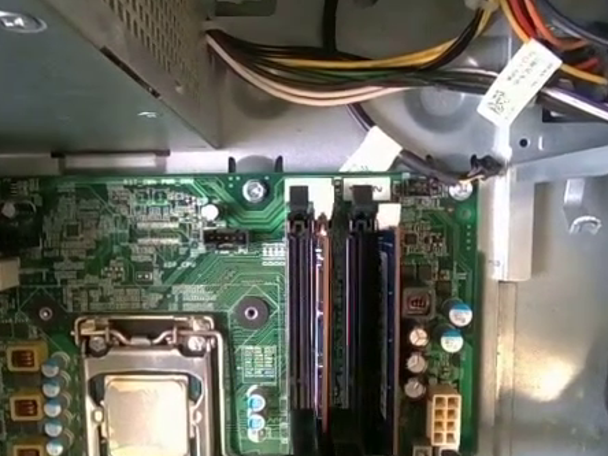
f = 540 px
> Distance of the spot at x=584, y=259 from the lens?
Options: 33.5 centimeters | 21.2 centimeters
21.2 centimeters
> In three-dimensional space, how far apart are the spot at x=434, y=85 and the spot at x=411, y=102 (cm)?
1.4 centimeters
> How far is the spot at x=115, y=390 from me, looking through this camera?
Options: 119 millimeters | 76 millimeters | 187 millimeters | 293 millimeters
187 millimeters
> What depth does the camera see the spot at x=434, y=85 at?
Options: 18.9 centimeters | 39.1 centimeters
18.9 centimeters
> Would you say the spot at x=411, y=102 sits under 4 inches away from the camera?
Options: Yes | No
No
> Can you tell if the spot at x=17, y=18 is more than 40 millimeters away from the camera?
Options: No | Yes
Yes
